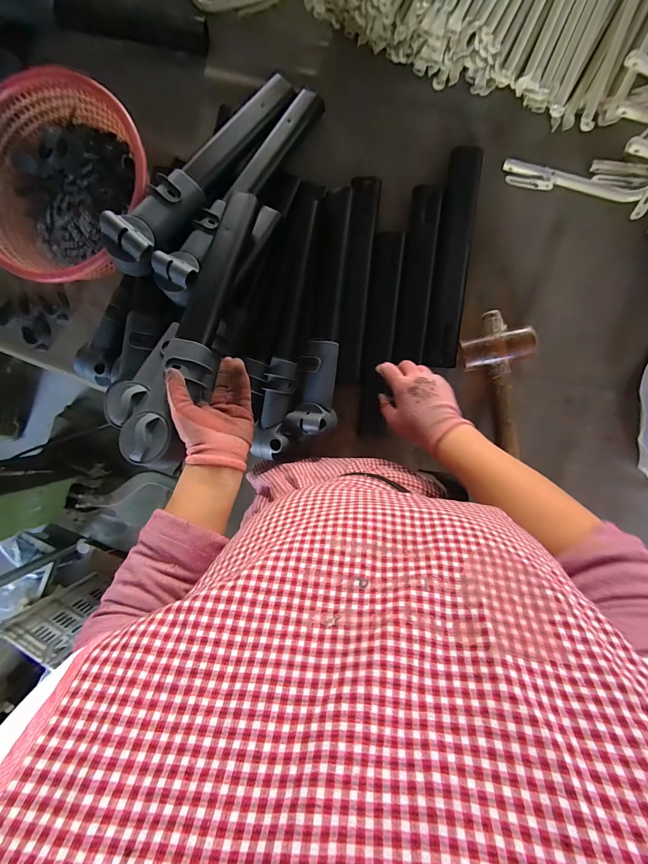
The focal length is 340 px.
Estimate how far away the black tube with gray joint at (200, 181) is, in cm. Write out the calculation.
Opposite edges: (278, 74), (117, 266)
True size ≈ 37.6 cm
Size in the image = √((278 − 117)² + (266 − 74)²) = 251 px
Depth = focal length × true size ÷ size in the image = 340 × 37.6 ÷ 251 = 50.9 cm
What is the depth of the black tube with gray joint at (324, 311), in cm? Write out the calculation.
Opposite edges: (327, 193), (308, 436)
True size ≈ 38.0 cm
Size in the image = √((327 − 308)² + (436 − 193)²) = 244 px
Depth = focal length × true size ÷ size in the image = 340 × 38.0 ÷ 244 = 53.0 cm
